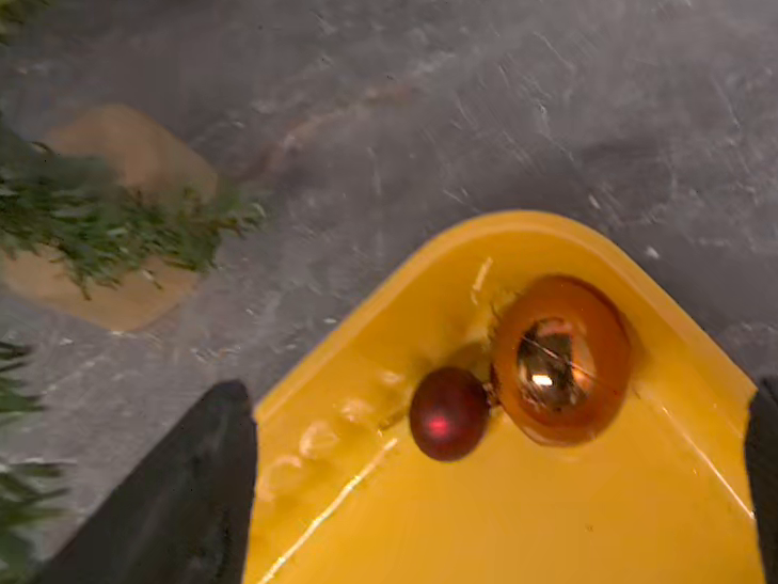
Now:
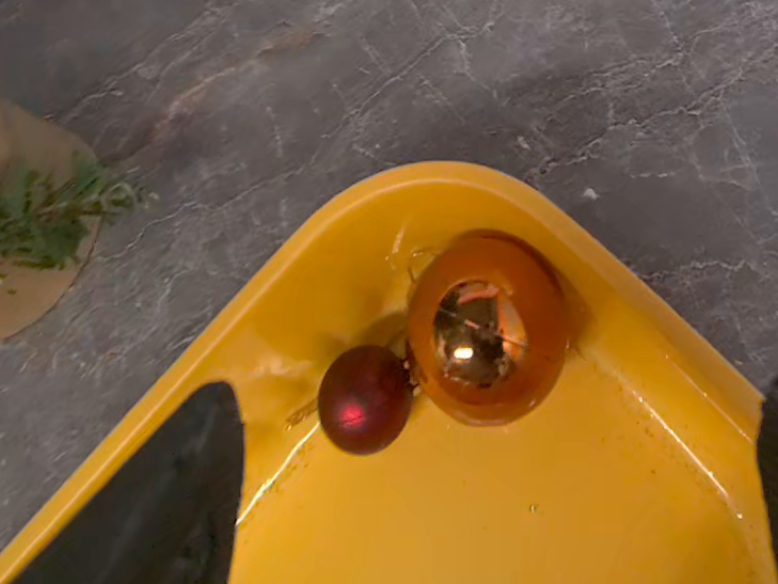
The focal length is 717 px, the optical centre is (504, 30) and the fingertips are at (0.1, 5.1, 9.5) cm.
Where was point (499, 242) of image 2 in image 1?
[576, 287]
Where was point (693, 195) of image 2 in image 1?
[745, 264]
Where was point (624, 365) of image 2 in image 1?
[677, 408]
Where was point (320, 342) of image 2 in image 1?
[413, 359]
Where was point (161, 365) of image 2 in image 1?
[273, 366]
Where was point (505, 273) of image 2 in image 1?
[580, 314]
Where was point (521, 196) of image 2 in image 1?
[602, 249]
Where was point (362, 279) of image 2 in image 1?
[451, 308]
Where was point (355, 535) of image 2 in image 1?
[434, 534]
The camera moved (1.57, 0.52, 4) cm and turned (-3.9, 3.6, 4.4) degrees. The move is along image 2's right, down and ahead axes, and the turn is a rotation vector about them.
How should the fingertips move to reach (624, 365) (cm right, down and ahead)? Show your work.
Same point in image 1: (677, 408)
Lens distortion: small, but non-square pixels can throw off triangulation
Depth ≈ 22.0 cm
Right of the camera ≈ 3.7 cm
Down from the camera ≈ 9.6 cm
From the fingertips = (right, down, depth) - fingertips = (3.7, 9.6, 22.0) - (0.1, 5.1, 9.5) = (3.6, 4.5, 12.5) cm
Would closing now pinch that exact spot? no
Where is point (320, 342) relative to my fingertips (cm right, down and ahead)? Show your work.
Same point in image 1: (413, 359)
Lens distortion: small
With the camera's turn undone = (413, 359) rotated by (3.9, -3.6, -4.4) degrees = (393, 312)
Parallax in x = 393 - 320 = 73 px
Pixels from centre = 393 - 504 = -111 px
Depth = (focal length × move right - pixels from centre × move ahead) / parallax = (717 × 1.57 - (-111) × 4) / 73 = (1125.69 - (-444)) / 73 = 1569.69 / 73 = 21.5 cm
Right of the camera ≈ -5.5 cm
Down from the camera ≈ 8.7 cm
From the fingertips = (right, down, depth) - fingertips = (-5.5, 8.7, 21.5) - (0.1, 5.1, 9.5) = (-5.6, 3.6, 12.0) cm
Would closing now pinch that exact spot? no
